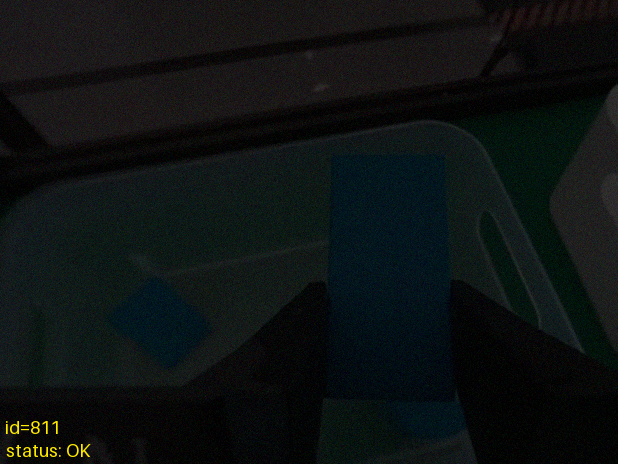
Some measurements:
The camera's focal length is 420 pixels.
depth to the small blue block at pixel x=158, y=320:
21.0 cm
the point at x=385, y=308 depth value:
9.1 cm
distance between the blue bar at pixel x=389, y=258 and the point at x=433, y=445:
14.2 cm
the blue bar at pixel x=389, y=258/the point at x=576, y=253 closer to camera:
The blue bar at pixel x=389, y=258
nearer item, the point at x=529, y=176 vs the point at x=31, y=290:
The point at x=31, y=290
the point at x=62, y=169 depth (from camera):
26.7 cm
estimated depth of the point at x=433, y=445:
19.2 cm
